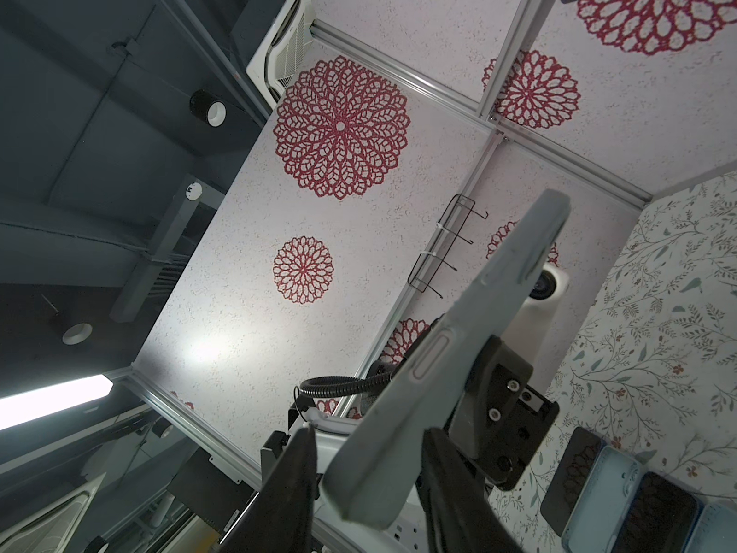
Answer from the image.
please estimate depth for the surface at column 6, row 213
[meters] About 1.808 meters.
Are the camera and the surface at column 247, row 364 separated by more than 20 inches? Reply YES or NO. YES.
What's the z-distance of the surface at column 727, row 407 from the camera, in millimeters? About 341 millimeters.
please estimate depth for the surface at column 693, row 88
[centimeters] About 47.4 centimeters.
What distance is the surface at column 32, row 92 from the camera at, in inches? About 74.6 inches.
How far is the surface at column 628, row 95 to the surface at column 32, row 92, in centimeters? About 298.1 centimeters.
